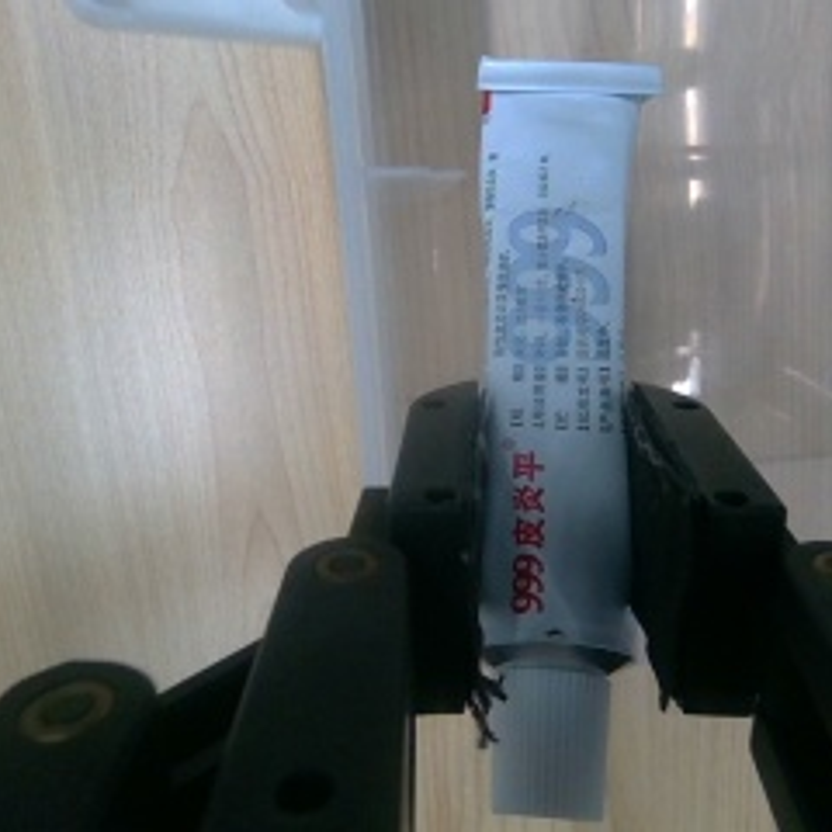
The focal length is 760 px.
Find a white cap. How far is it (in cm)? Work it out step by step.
Location: (552, 722)
Edge pixels: (495, 739), (606, 745)
Span in pixels = √((606 − 495)² + (745 − 739)²) = 111 px
Real span ≈ 1.4 cm
Distance from the camera = focal length × real span ÷ span in pixels = 760 × 1.4 ÷ 111 = 9.6 cm
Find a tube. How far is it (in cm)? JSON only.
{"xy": [563, 109], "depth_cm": 10.6}
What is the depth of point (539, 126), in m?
0.106
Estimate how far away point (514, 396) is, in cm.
10.1
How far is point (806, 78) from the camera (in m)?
0.231
